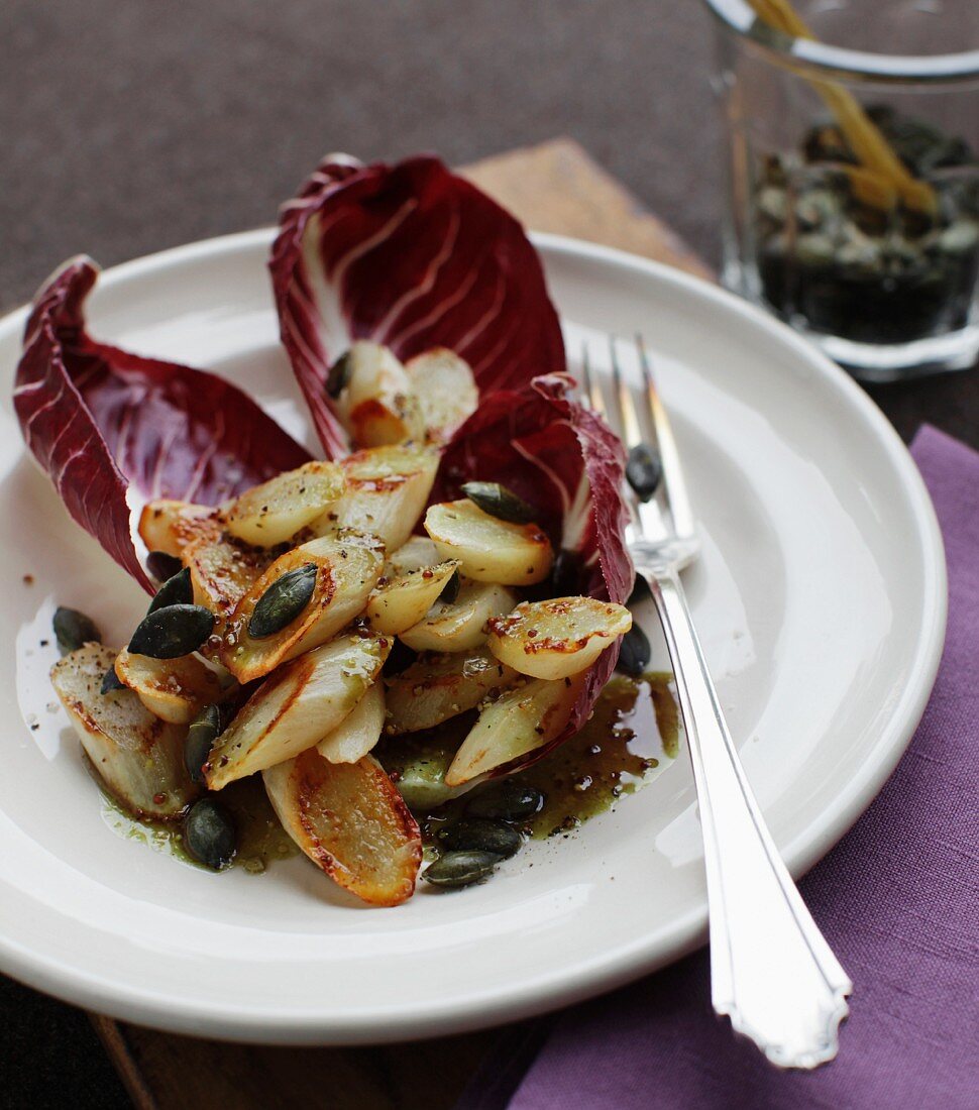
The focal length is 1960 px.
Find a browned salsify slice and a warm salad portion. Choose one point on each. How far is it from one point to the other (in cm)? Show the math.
Browned salsify slice: pixel (348, 823), depth ≈ 39.7 cm
Warm salad portion: pixel (342, 536), depth ≈ 42.7 cm
Difference across the image ≈ 5.9 cm
Depth difference = 42.7 − 39.7 = 3.0 cm
Straight-line distance = √(difference across the image² + depth difference²) = √(5.9² + 3.0²) = 6.6 cm
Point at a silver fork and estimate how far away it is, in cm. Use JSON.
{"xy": [732, 819], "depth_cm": 38.6}
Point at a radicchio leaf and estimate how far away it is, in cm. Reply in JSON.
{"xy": [558, 494], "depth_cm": 46.7}
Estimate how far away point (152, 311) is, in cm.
53.3
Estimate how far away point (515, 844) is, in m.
0.403
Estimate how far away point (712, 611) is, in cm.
45.5
